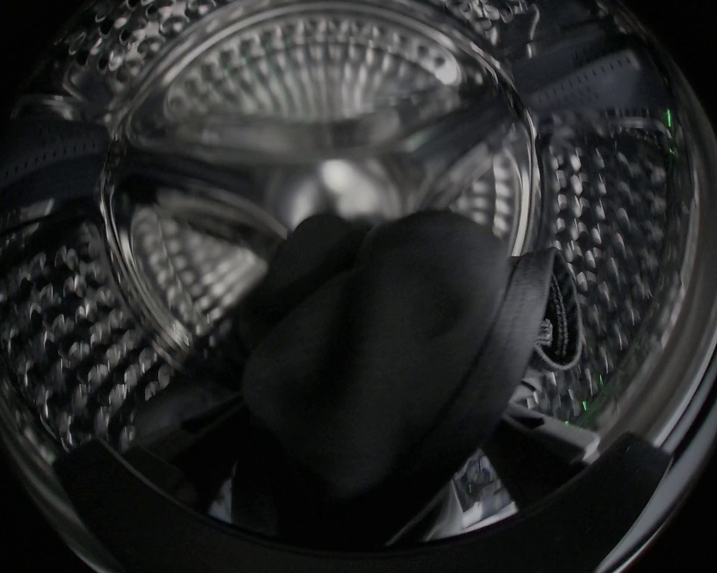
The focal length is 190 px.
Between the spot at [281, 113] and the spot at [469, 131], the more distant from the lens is the spot at [469, 131].
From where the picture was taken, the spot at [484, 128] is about 13.2 cm away.
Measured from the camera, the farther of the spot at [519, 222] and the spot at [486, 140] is the spot at [519, 222].
